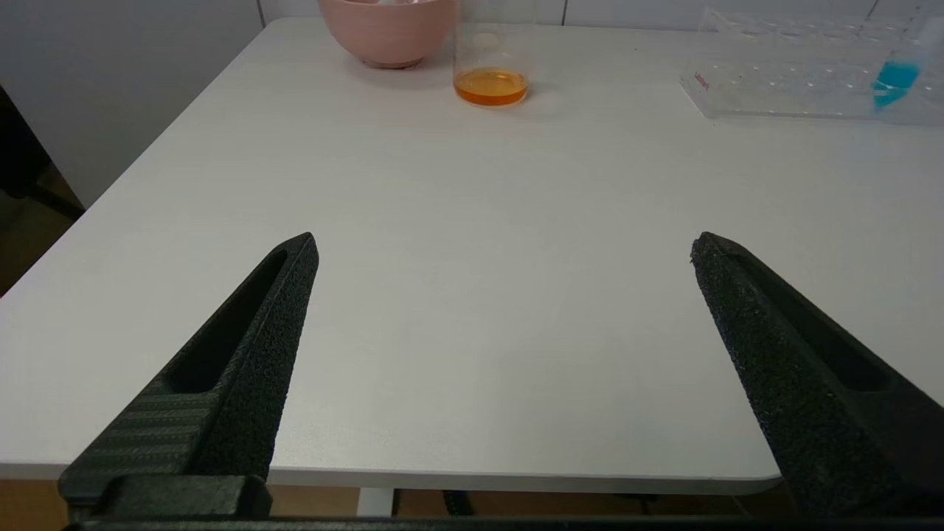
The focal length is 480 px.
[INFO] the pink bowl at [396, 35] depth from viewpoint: 0.462 meters
